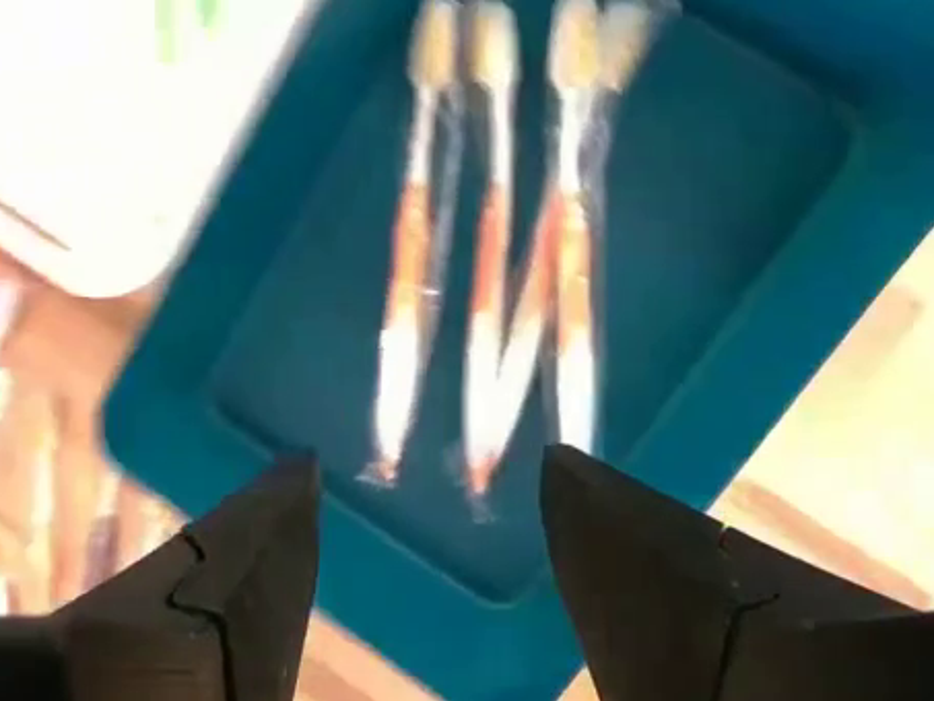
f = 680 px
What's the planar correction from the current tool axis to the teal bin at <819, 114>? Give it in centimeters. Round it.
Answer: 14 right; 6 up
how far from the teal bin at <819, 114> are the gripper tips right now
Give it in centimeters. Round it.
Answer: 22
